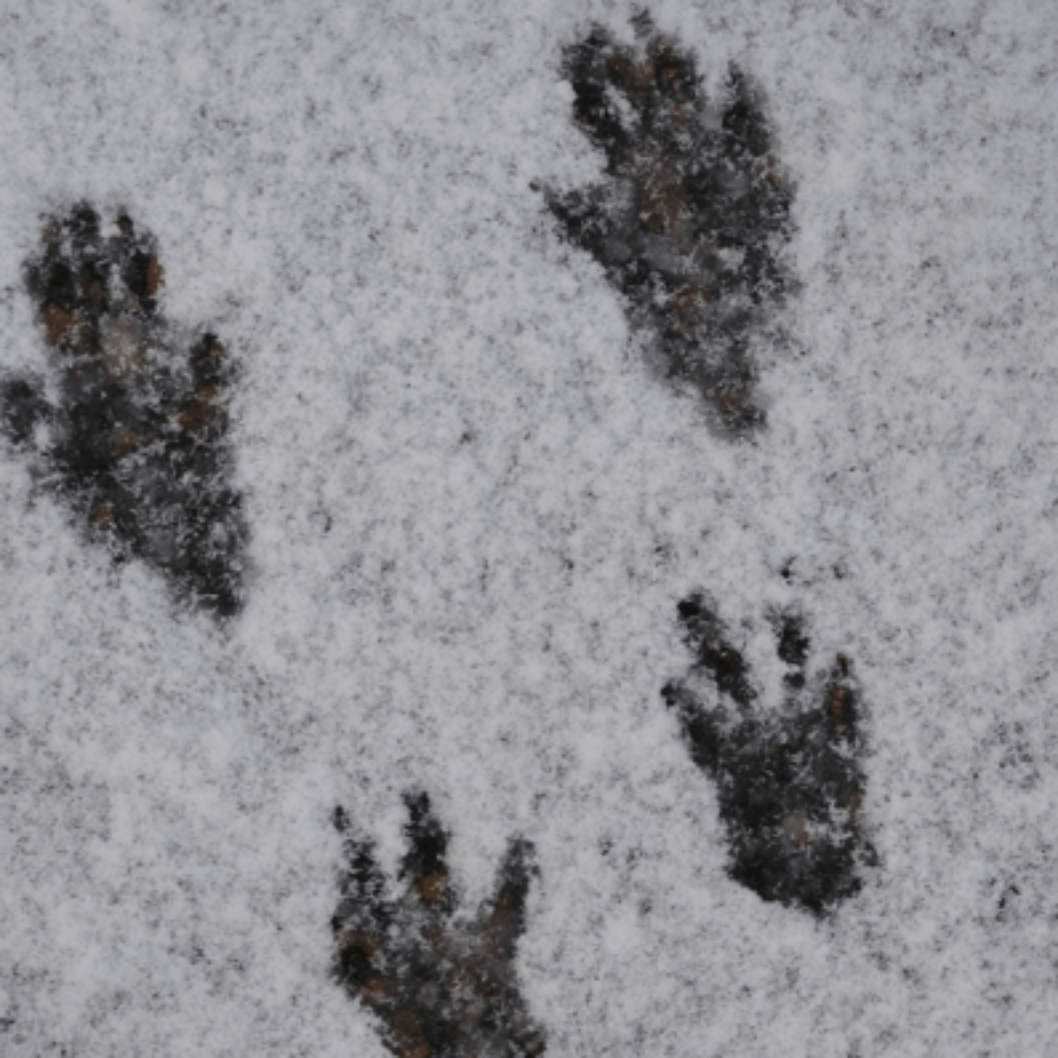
Can I get the width of the animal paw print in snow at pixel <680, 211>? Measure in mm. Answer: 34
How long is the animal paw print in snow at pixel <680, 211> in reality? Measure in mm. Answer: 64
What's the z-distance of the animal paw print in snow at pixel <680, 211> from the camera? Measure in mm. Answer: 280
